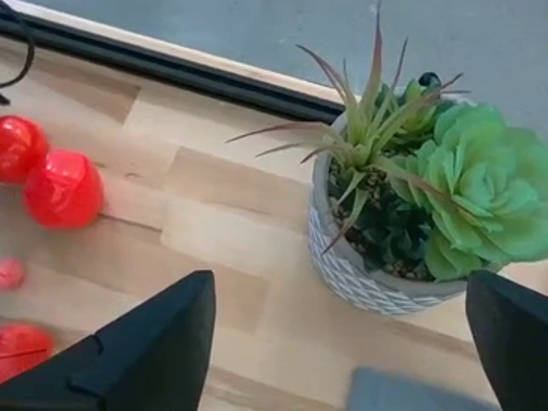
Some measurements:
Question: Tell me which of the spot at 54,132 and the spot at 216,32 is more distant from the lens.
Answer: The spot at 216,32.

Question: Depth reading at the spot at 371,15? No need to be exact. Spell it out.
Answer: One hundred forty-eight centimetres.

Question: how far away is the spot at 224,32 from the camera in this shot
No need to be exact. Spell it out.
Answer: One hundred forty-six centimetres.

Question: Is distance camera to the spot at 224,251 smaller than 17 centimetres?
Answer: Nope.

Question: Estimate the distance from the camera to the spot at 174,96. No need to be exact. Spell it out.
Answer: Forty-four centimetres.

